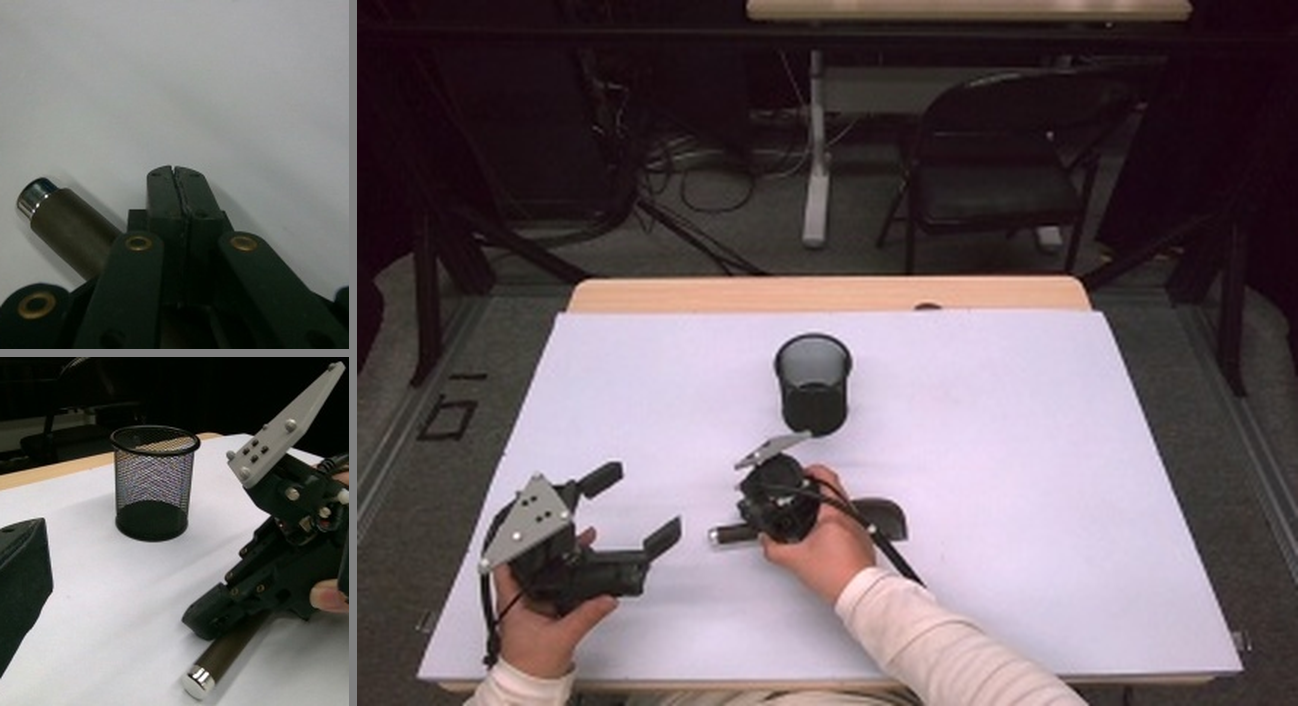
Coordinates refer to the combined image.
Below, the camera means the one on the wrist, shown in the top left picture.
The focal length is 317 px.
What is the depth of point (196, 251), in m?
0.072
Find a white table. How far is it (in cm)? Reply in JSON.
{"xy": [310, 110], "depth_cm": 12.1}
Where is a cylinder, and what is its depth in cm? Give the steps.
Position in the image: (67, 224)
Endpoints: (49, 246), (86, 200)
Size in the image = √((86 − 49)² + (246 − 200)²) = 59 px
True size ≈ 1.6 cm
Depth = focal length × true size ÷ size in the image = 317 × 1.6 ÷ 59 = 8.6 cm
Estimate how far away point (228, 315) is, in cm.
6.3
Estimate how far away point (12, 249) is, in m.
0.116
